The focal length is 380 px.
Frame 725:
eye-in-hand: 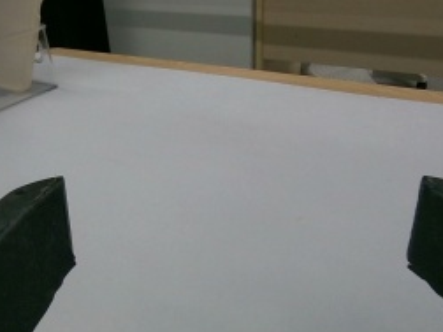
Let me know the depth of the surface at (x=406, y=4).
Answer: 124.5cm
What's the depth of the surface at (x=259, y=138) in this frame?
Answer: 33.1cm
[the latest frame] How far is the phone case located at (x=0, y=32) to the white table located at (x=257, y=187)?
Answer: 35.8cm
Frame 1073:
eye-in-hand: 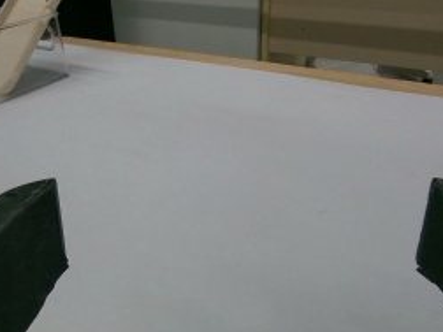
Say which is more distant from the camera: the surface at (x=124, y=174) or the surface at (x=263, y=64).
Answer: the surface at (x=263, y=64)
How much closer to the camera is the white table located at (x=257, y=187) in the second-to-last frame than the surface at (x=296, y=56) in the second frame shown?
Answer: 137.0cm
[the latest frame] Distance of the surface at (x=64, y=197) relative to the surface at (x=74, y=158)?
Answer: 4.9cm
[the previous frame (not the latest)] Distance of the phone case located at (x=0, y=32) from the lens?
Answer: 42.3cm
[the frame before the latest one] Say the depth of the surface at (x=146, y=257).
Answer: 21.4cm
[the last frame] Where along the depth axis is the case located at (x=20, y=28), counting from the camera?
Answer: 39.2cm
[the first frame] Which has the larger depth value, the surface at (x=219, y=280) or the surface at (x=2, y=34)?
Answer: the surface at (x=2, y=34)
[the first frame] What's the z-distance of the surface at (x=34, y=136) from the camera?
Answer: 35.0cm
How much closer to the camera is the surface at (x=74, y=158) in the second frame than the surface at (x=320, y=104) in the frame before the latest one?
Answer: 9.3cm
